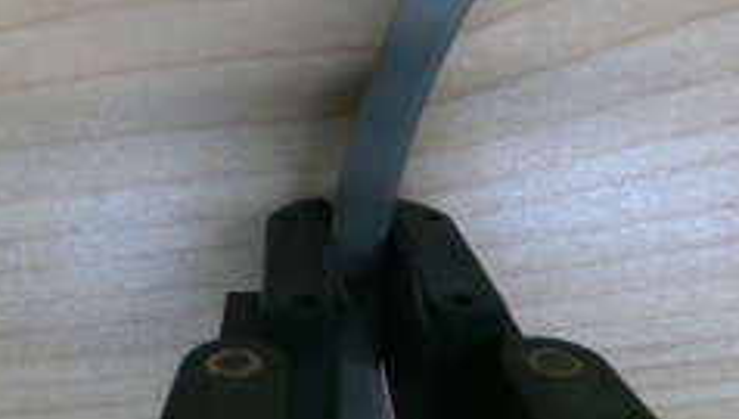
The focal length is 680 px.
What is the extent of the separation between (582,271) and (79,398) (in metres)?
0.089

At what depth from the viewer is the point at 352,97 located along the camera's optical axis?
101 mm

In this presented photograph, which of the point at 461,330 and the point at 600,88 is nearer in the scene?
the point at 461,330

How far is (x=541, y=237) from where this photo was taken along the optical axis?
0.364 ft

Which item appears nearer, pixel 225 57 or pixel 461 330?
pixel 461 330

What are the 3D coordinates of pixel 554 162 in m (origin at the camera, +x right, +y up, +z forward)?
(0.028, 0.007, 0.107)

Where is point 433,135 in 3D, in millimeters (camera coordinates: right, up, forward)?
(9, 11, 104)

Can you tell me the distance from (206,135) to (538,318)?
0.062 metres

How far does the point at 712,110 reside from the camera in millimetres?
106

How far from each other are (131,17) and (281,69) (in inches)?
0.89

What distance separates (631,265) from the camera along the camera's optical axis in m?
0.114

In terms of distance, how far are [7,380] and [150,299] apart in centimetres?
3.2

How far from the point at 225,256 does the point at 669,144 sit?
0.070 meters

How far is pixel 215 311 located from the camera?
111 millimetres

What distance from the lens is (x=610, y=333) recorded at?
0.118 m

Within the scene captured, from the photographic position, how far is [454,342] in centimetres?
7.1

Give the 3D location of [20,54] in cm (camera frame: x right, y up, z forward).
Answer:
(-5.2, 2.3, 9.4)

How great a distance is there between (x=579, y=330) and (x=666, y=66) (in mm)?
44

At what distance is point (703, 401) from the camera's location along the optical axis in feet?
0.407

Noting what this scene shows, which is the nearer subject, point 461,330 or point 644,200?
point 461,330

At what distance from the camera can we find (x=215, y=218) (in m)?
0.105
